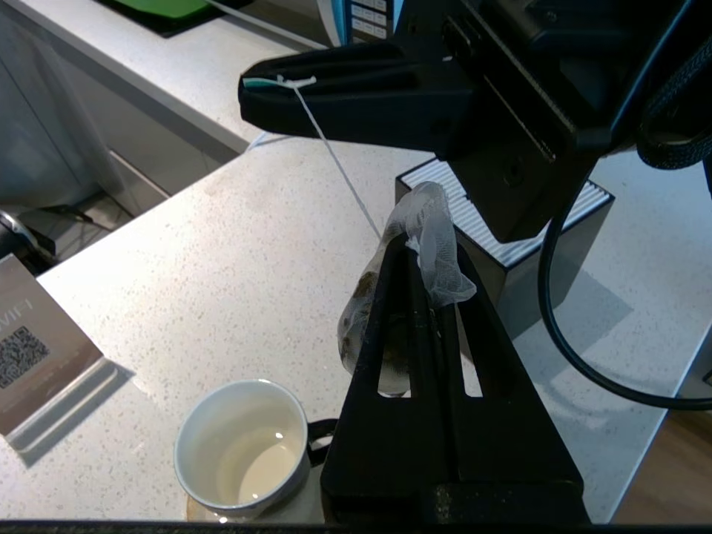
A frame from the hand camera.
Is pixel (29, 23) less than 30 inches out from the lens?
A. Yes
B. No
B
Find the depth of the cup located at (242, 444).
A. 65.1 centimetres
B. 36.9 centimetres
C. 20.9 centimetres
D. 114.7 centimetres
B
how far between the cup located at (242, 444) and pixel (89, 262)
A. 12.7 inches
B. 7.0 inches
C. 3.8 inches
A
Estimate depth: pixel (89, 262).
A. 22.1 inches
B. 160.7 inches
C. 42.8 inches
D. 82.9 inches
A
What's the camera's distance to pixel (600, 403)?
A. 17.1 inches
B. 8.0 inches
A
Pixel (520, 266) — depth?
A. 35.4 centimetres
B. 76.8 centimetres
A
